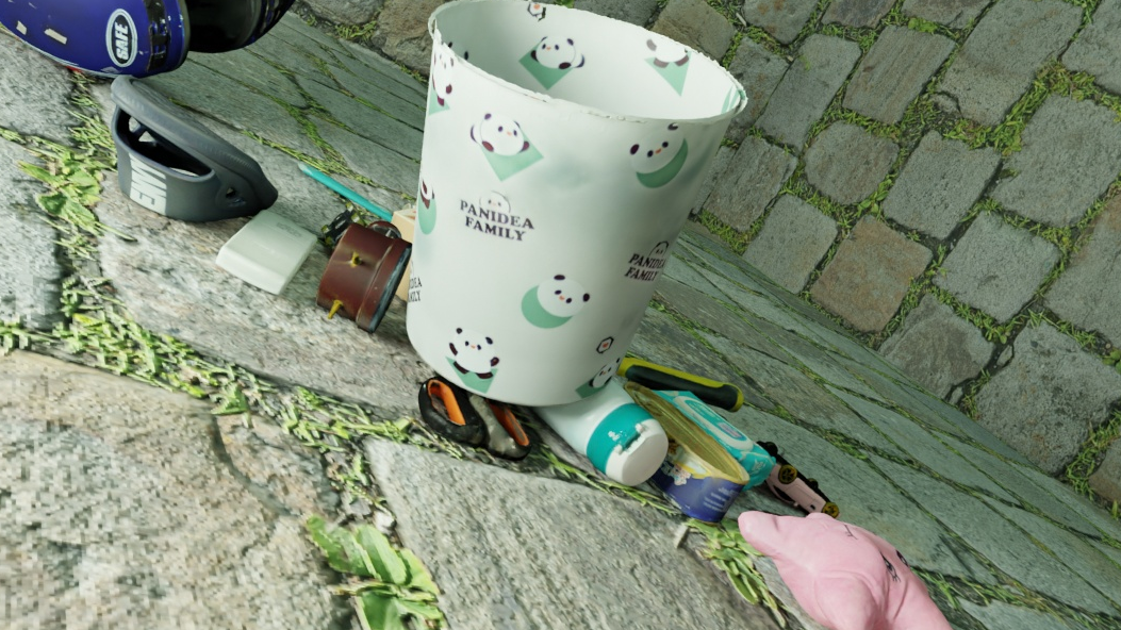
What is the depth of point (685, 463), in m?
0.84
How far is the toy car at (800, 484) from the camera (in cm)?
100.4
